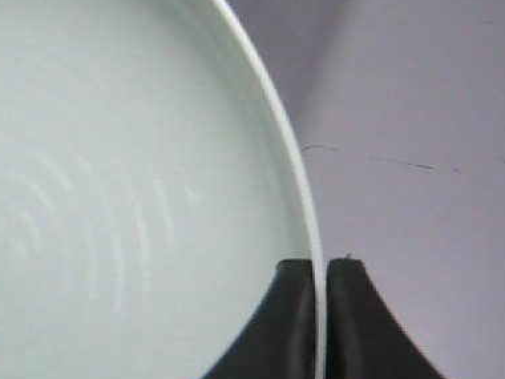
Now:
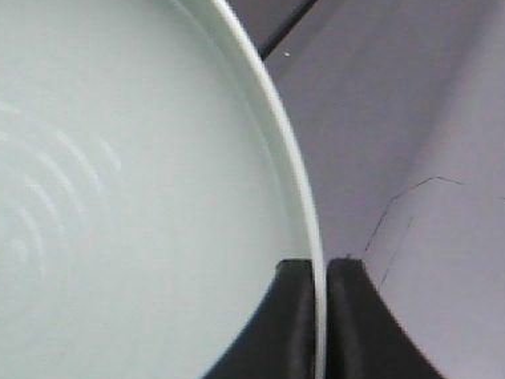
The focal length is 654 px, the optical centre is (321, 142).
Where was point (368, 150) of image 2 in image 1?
hidden
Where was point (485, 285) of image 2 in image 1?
[364, 238]
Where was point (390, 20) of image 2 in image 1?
[257, 5]
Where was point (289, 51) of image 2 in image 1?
hidden
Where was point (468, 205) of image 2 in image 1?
[343, 168]
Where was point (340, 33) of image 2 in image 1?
hidden
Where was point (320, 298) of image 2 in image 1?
on the gripper
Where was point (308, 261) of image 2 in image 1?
on the gripper
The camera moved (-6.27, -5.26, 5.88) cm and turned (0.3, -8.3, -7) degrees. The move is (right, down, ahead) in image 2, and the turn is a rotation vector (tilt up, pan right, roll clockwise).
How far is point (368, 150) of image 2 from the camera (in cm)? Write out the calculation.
Match in image 1: hidden, so can't triangulate
Depth by eye ≈ 162.6 cm
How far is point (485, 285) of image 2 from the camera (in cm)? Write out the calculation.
Match in image 1: (364, 238)
Lens distortion: small
With the camera's turn undone = (364, 238) rotated by (-0.3, 8.3, 7) degrees = (448, 254)
Disparity in x = 448 - 485 = -37 px
Pixels from centre = 448 - 321 = 127 px
Depth = (focal length * move right - pixels from centre * move ahead) / disparity = (654 * (-6.27) - 127 * 5.88) / (-37) = (-4100.58 - 746.76) / (-37) = -4847.34 / (-37) = 131.0 cm
